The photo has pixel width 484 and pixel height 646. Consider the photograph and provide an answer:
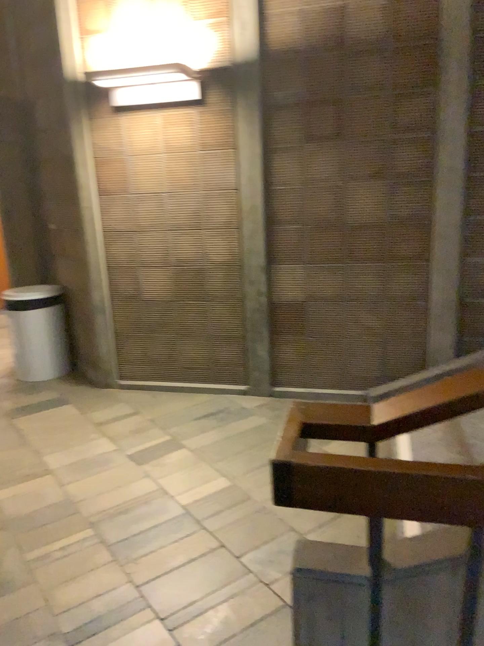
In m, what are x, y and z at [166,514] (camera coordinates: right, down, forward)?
(-0.35, 0.93, 2.52)

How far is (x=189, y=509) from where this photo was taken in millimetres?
2553

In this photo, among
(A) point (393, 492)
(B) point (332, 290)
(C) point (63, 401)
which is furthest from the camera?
(C) point (63, 401)

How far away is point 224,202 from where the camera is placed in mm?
3584

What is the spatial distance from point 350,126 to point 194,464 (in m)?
2.21

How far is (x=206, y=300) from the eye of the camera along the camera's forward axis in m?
3.80

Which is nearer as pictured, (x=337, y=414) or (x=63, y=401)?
(x=337, y=414)

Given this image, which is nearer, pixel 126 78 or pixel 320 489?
pixel 320 489

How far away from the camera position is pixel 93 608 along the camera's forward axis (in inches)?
77.9

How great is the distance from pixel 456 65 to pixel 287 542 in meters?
2.68

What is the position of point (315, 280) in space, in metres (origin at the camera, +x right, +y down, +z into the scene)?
(0.49, -0.24, 3.56)

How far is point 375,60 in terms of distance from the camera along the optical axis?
314cm

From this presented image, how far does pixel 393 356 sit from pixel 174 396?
5.19ft

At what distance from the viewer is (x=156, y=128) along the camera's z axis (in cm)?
356

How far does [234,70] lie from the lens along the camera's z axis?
334 cm

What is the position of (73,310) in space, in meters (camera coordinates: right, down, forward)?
(-1.36, -0.04, 4.36)

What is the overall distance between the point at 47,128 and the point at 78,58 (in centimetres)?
86

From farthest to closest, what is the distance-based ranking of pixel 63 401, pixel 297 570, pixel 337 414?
pixel 63 401, pixel 297 570, pixel 337 414

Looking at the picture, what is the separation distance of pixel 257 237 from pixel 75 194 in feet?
4.43

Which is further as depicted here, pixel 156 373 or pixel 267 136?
pixel 156 373

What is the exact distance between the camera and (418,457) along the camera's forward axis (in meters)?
2.76

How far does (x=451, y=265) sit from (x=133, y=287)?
7.13 feet

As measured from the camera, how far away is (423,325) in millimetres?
3447
